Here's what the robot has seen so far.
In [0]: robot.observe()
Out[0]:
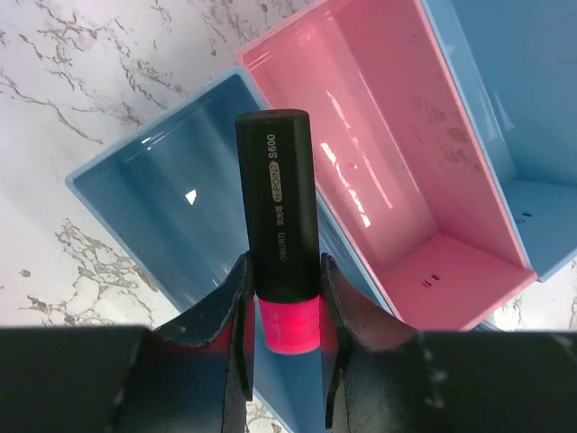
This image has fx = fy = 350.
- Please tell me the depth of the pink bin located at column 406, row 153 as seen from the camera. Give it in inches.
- The camera is 8.7 inches from the pink bin located at column 406, row 153.
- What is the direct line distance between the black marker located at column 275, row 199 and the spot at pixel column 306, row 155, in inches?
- Approximately 0.7 inches.
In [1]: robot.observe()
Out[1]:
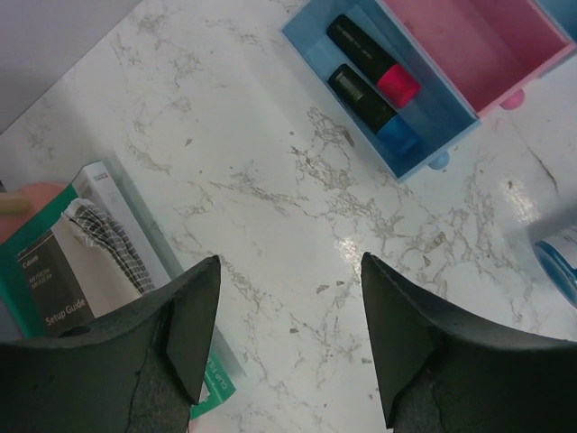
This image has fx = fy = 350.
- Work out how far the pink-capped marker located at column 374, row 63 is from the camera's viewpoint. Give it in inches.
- About 12.9 inches.
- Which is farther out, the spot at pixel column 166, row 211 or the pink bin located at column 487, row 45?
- Looks like the spot at pixel column 166, row 211.
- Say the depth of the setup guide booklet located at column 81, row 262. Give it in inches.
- The depth is 16.2 inches.
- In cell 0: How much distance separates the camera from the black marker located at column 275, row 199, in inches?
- Roughly 4.7 inches from the viewpoint.
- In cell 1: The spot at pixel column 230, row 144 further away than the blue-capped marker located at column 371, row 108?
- yes
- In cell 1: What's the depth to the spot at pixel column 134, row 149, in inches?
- About 17.1 inches.
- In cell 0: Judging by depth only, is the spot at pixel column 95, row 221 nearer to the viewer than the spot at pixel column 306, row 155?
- no
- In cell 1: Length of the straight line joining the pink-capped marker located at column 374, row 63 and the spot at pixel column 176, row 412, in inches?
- It's about 12.7 inches.
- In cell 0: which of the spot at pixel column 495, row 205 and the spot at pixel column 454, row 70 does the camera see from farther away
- The spot at pixel column 454, row 70.
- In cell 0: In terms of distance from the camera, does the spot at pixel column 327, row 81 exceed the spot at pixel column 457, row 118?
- yes
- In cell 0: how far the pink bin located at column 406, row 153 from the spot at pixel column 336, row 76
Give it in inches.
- Close to 2.5 inches.
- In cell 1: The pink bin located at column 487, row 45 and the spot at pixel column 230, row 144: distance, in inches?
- Somewhere around 10.6 inches.
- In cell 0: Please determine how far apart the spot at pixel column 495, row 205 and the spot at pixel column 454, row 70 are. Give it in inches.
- I'd say 4.0 inches.
